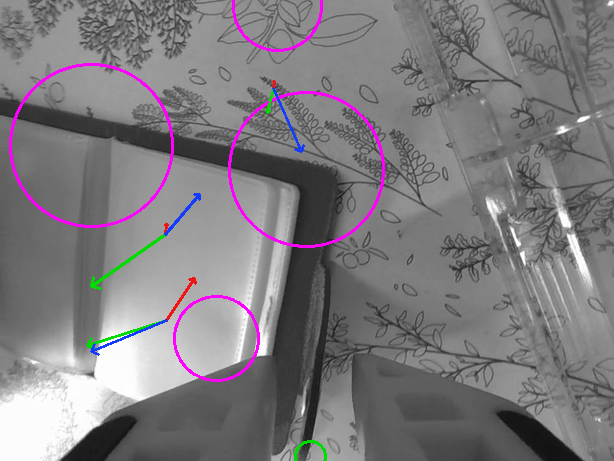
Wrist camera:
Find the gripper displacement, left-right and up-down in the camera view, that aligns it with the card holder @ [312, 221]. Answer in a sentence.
Slide 0.0 cm to the left and 2.3 cm up.
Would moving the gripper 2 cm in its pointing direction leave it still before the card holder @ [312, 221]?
Yes.
